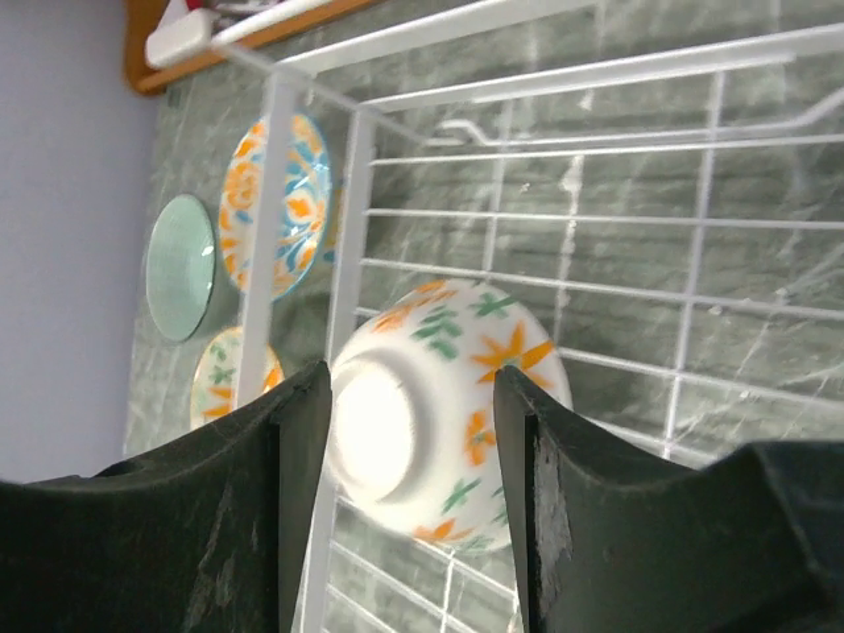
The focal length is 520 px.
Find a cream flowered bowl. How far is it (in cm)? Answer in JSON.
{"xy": [412, 455], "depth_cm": 18.3}
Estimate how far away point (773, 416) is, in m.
0.198
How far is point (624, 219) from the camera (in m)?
0.238
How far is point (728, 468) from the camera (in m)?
0.041
